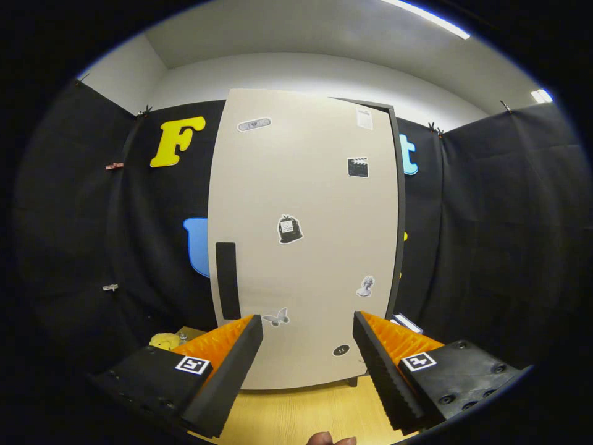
> is point (x=456, y=206) closer than 1900 mm to the camera
(yes/no)
Yes.
> Measure the straight-line distance from point (x=168, y=153) to point (x=231, y=329). No need to be exact.
940 mm or so.
> How much distance separates the camera from point (x=168, y=153)? No need to be exact.
It's about 744 mm away.
> What distance is point (x=427, y=239) from the camera at? No need to be exact.
944 mm or so.
